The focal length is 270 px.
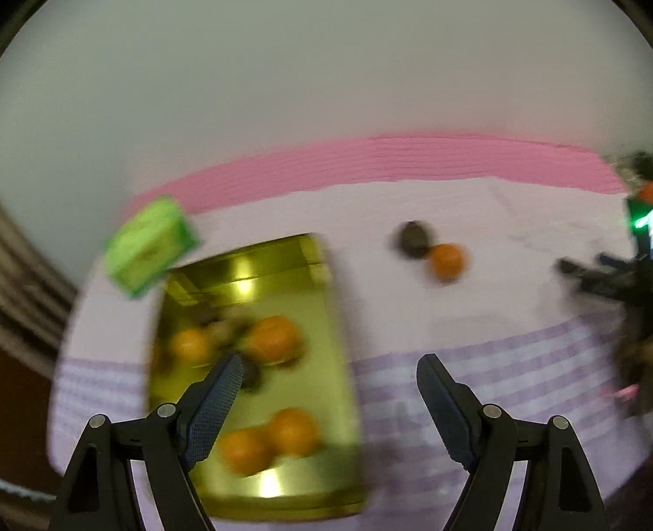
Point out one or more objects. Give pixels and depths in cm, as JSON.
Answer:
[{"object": "green tissue box", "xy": [150, 246], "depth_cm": 30.1}, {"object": "gold tray", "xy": [319, 402], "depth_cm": 20.6}]

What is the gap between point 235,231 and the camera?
1.178 feet

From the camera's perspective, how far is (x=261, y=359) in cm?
22.0

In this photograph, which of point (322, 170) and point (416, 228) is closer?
point (416, 228)

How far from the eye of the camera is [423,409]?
0.618 feet

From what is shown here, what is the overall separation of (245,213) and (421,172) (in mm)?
272

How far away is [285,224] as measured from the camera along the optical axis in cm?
34.6

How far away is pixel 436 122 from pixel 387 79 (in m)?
0.121

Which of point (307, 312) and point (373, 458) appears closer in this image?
point (373, 458)

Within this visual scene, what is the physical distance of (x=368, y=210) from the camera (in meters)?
0.337

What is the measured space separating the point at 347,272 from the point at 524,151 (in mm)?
443

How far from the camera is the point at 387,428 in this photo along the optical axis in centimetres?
18.4

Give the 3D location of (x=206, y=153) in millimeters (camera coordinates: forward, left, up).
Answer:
(475, 245, 232)

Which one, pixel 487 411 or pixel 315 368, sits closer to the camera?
pixel 487 411

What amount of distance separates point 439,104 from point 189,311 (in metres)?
0.492

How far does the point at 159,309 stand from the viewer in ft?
0.781

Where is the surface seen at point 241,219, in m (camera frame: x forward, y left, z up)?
(0.371, 0.123, 0.067)

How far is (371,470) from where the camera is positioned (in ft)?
0.538
